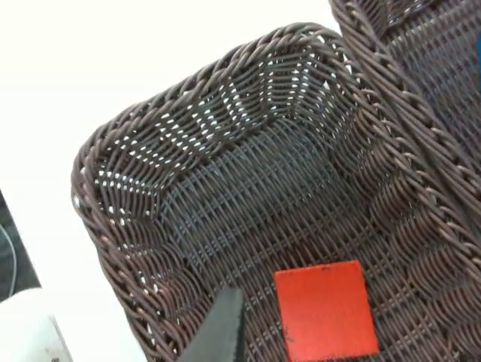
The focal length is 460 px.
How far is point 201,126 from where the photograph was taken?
307 millimetres

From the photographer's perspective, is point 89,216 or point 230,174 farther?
point 230,174

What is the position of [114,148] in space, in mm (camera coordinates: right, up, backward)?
(-78, 28, -285)

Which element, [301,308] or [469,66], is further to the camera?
[469,66]

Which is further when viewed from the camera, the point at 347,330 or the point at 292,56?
the point at 292,56

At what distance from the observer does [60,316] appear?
32.1 cm

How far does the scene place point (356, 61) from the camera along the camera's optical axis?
0.898 feet

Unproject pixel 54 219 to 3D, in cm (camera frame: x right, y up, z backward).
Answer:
(-13.4, -1.8, -33.5)

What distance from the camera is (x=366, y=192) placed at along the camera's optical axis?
0.992ft

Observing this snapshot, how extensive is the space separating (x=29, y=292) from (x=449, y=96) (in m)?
0.542

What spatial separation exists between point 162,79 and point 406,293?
229mm

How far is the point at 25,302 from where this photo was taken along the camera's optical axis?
1.925 ft

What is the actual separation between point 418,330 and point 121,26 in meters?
0.304

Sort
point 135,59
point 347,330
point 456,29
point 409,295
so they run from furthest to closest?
point 135,59, point 456,29, point 409,295, point 347,330

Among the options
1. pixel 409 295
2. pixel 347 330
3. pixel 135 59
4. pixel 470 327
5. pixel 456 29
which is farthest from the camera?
pixel 135 59

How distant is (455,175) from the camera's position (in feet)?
0.822

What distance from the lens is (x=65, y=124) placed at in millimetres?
348

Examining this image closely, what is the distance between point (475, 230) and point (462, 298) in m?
0.042

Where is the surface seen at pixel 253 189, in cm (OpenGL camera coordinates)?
(1.0, 0.3, -31.8)

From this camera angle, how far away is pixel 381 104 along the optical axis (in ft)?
0.879

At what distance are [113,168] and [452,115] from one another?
0.741 feet

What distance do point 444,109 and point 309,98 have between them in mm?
91

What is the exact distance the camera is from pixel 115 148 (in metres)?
0.285
